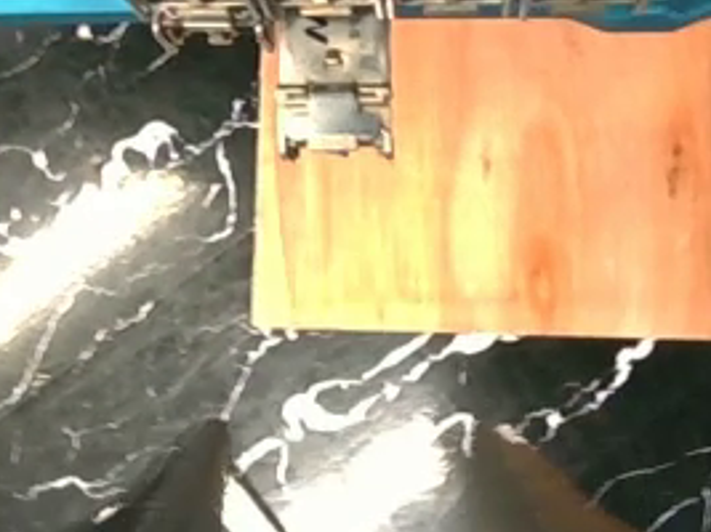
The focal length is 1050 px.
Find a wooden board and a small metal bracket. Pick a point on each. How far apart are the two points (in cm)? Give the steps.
Wooden board: pixel (600, 184), depth ≈ 40.2 cm
Small metal bracket: pixel (334, 57), depth ≈ 12.4 cm
Gap across the image ≈ 9.8 cm
Depth gap = 40.2 − 12.4 = 27.8 cm
Total distance = √(gap across the image² + depth gap²) = √(9.8² + 27.8²) = 29.5 cm
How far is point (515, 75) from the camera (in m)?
0.407
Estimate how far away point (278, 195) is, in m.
0.420
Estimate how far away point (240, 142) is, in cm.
43.5
